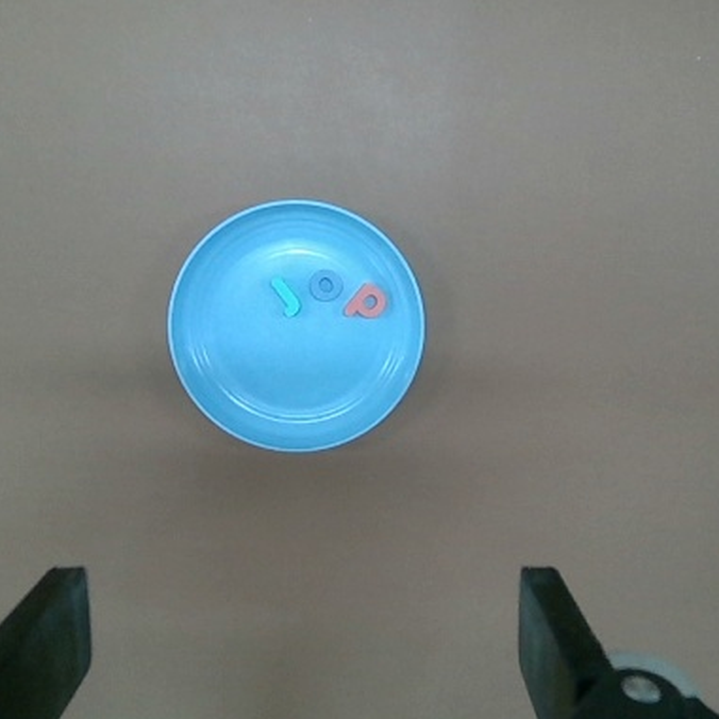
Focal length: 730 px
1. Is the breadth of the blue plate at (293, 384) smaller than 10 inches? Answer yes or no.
yes
